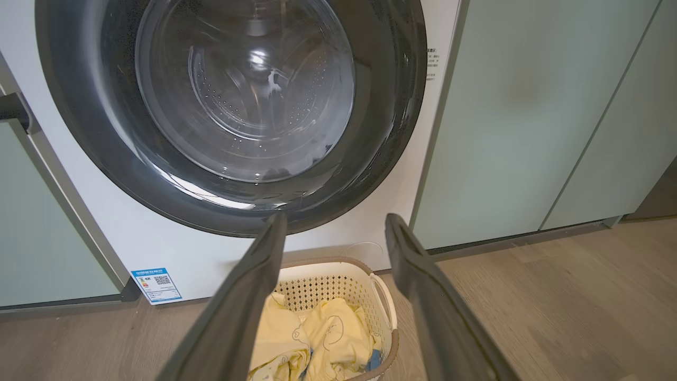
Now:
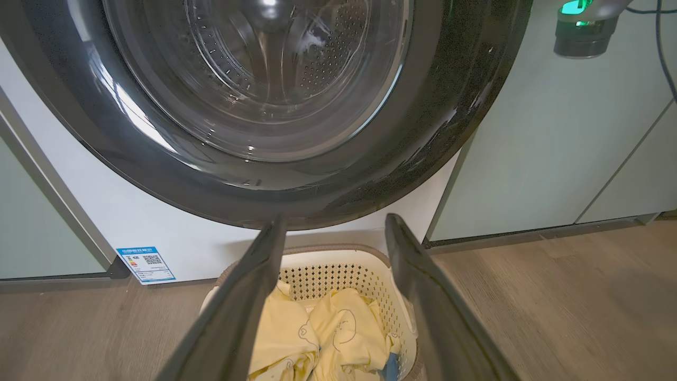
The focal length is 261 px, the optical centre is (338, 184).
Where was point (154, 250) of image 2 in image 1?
[164, 270]
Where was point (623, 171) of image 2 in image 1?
[574, 180]
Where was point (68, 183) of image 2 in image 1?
[95, 214]
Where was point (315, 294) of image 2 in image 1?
[308, 305]
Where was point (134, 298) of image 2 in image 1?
[144, 318]
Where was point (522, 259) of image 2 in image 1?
[496, 265]
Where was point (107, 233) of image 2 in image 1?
[124, 256]
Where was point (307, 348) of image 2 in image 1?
[299, 346]
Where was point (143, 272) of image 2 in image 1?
[153, 292]
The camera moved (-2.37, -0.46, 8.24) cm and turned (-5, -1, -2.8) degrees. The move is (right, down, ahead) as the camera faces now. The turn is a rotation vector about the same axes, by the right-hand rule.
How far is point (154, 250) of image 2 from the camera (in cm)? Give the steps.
In image 1: (164, 270)
Lens distortion: small
Corrected for the turn = (164, 270) rotated by (5, 1, 2.8) degrees = (171, 236)
Shift in x = 171 - 154 = 17 px
Pixels from centre = 171 - 338 = -167 px
Depth = (focal length × move right - pixels from centre × move ahead) / shift = (261 × (-2.37) - (-167) × 8.24) / 17 = (-618.57 - (-1376.08)) / 17 = 757.51 / 17 = 44.6 cm
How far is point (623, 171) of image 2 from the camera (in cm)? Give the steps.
In image 1: (574, 180)
Lens distortion: too large to triangulate
Depth by eye ≈ 54.3 cm
